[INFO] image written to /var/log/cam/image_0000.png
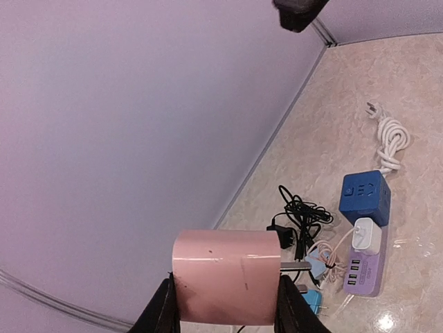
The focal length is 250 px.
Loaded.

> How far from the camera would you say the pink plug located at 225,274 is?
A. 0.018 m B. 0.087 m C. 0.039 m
B
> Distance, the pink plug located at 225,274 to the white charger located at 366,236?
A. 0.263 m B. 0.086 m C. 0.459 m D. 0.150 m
A
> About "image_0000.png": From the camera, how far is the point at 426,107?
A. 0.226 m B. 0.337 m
B
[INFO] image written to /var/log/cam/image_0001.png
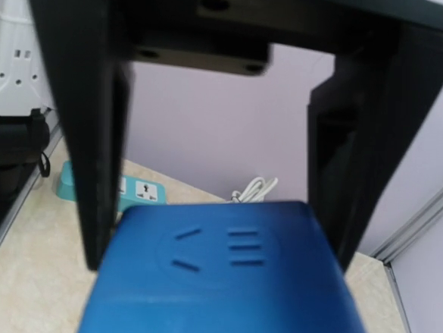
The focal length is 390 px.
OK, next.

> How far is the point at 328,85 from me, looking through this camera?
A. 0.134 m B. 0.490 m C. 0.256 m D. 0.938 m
A
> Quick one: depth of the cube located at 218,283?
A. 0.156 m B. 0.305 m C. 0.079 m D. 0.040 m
C
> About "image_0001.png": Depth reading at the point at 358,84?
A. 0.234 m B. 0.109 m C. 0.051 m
B
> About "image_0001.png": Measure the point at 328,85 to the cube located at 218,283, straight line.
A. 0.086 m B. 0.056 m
A
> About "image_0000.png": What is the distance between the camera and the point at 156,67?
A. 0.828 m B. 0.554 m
B
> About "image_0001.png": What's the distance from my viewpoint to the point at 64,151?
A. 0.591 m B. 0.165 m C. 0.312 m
A
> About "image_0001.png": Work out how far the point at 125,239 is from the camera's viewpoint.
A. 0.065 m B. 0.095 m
B
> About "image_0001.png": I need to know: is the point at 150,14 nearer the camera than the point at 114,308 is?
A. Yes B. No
B
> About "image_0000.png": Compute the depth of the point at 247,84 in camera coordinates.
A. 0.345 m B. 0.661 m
B
